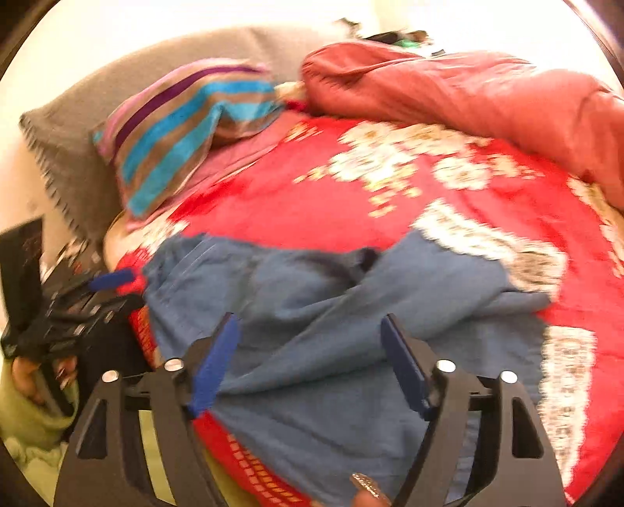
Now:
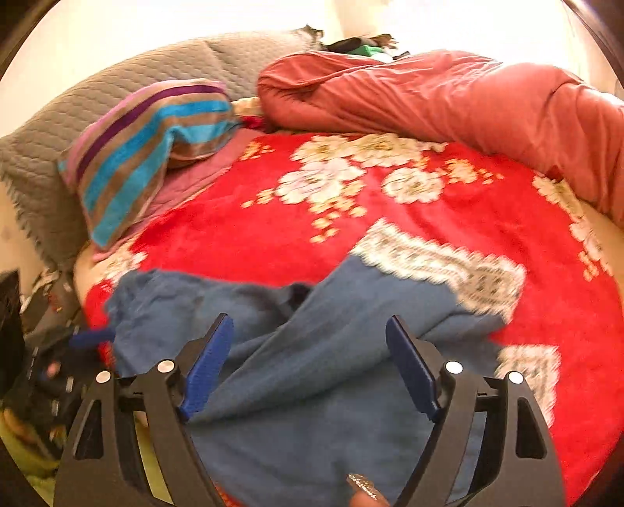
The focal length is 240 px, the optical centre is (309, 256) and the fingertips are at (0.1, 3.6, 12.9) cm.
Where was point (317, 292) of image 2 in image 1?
[384, 259]
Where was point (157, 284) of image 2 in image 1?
[206, 247]
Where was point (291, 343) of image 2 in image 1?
[361, 306]
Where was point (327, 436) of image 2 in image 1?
[396, 404]
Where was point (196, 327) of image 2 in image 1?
[253, 291]
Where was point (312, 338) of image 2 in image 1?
[383, 302]
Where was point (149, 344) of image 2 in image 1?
[195, 309]
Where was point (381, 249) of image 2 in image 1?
[439, 226]
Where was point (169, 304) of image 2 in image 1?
[218, 267]
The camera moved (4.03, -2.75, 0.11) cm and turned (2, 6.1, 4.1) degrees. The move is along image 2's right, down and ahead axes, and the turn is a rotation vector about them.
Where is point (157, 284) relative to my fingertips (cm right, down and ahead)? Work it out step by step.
Match in image 1: (206, 247)
Lens distortion: too large to triangulate
Estimated depth: about 26.2 cm
Right of the camera: about -19.6 cm
Down from the camera: about 3.5 cm
From the fingertips = (right, down, depth) - fingertips = (-19.6, 3.5, 26.2) - (0.1, 3.6, 12.9) = (-19.7, -0.1, 13.3) cm
Would closing now pinch that exact spot? no
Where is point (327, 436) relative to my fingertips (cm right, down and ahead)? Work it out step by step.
Match in image 1: (396, 404)
Lens distortion: too large to triangulate
Estimated depth: about 14.1 cm
Right of the camera: about 1.3 cm
Down from the camera: about 13.4 cm
From the fingertips = (right, down, depth) - fingertips = (1.3, 13.4, 14.1) - (0.1, 3.6, 12.9) = (1.2, 9.8, 1.2) cm
Would closing now pinch that exact spot? no
